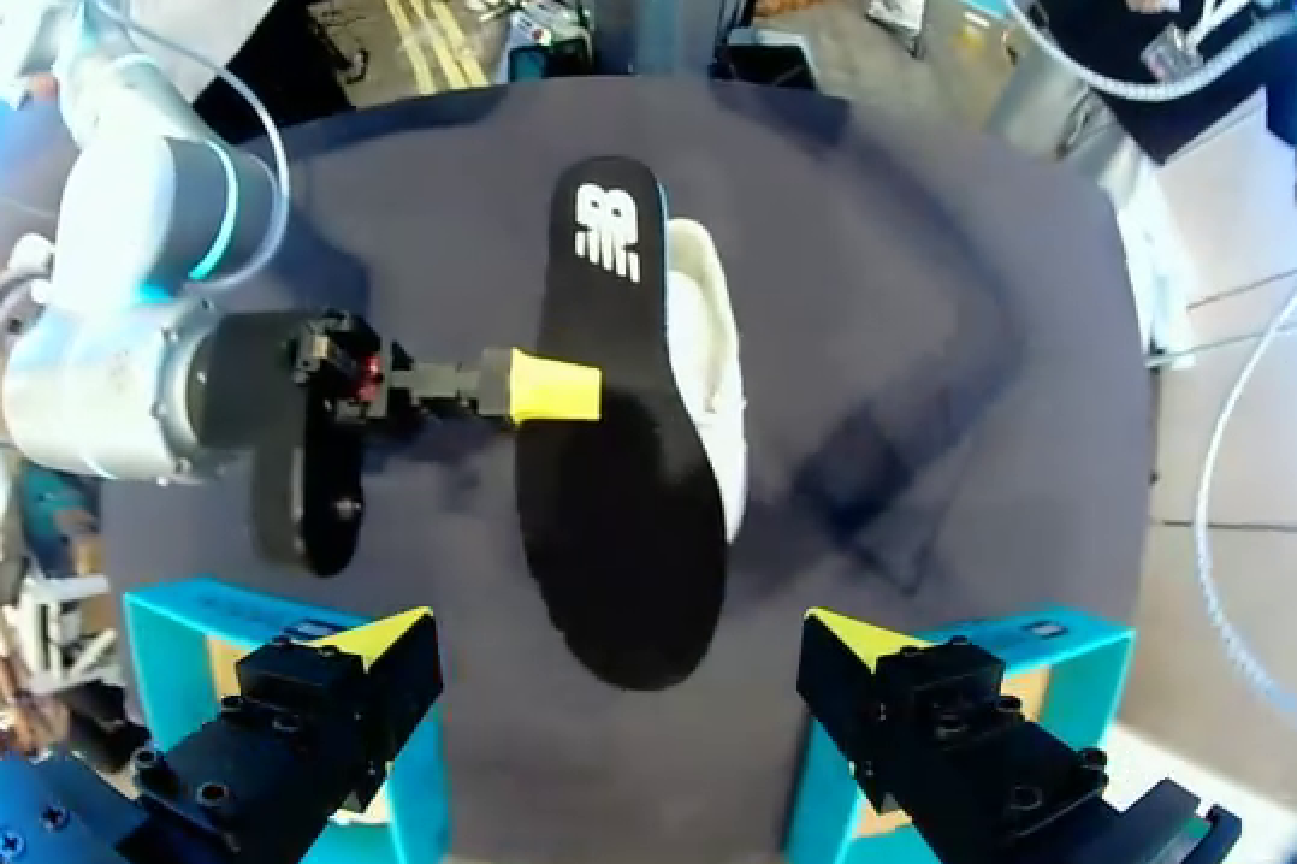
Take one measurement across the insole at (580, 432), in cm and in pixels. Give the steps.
Real span ~ 7.3 cm
Endpoints: (518, 444), (688, 412)
Apparent span = sqrt((688 - 518)**2 + (444 - 412)**2) = 173 px
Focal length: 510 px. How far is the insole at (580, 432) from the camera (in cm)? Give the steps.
Distance from the camera = focal length * real span / apparent span = 510 * 7.3 / 173 = 21.5 cm
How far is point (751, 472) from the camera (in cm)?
47.7
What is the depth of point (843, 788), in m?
0.342
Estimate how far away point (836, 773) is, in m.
0.366
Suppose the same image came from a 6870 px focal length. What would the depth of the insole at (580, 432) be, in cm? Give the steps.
Distance from the camera = focal length * real span / apparent span = 6870 * 7.3 / 173 = 289.9 cm
